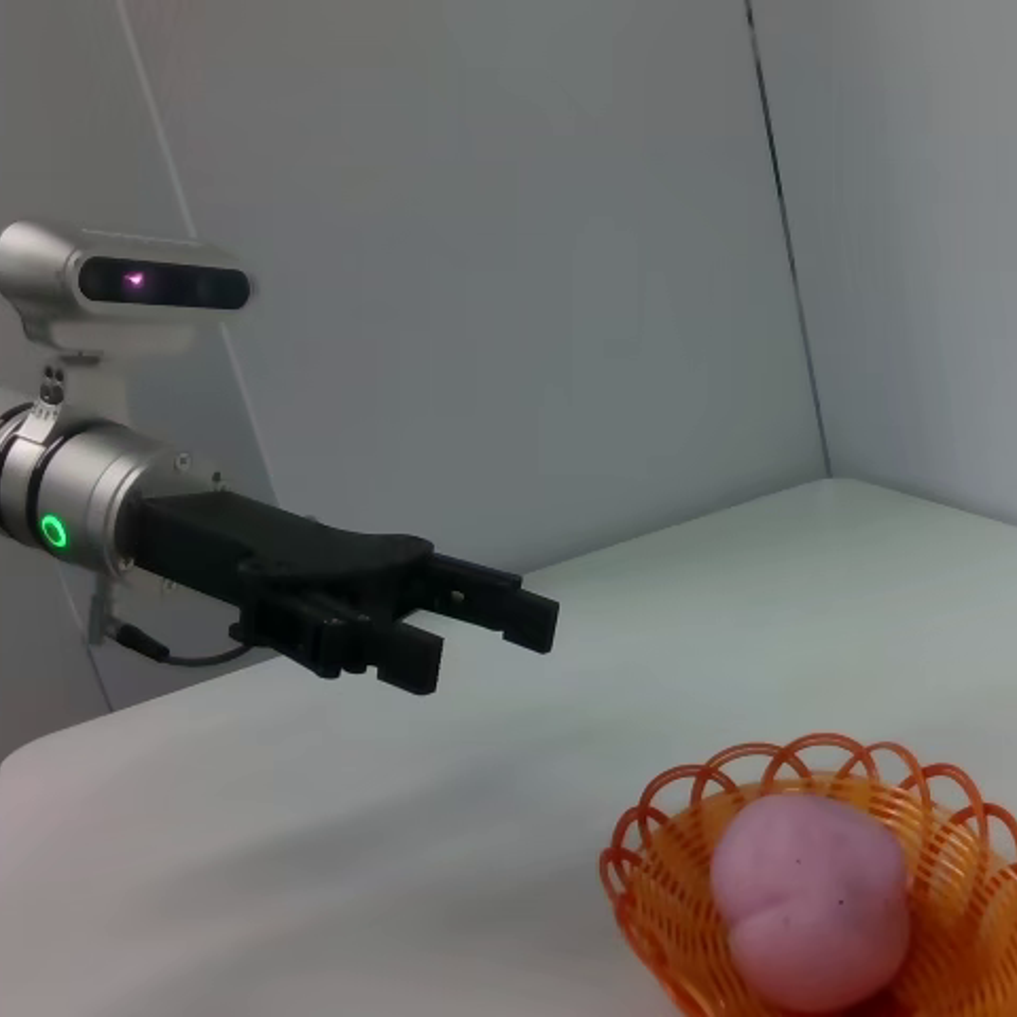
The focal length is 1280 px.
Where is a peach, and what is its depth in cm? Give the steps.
Location: (808, 914)
Edge pixels: (715, 902), (907, 902)
Size in the image = 907 - 715 = 192 px
Actual size ≈ 5.8 cm
Distance = focal length · actual size / size in the image = 1280 · 5.8 / 192 = 38.7 cm
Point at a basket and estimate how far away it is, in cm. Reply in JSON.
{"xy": [994, 901], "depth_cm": 39.4}
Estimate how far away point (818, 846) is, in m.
0.39
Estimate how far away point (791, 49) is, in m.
0.87
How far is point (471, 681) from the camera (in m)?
0.73
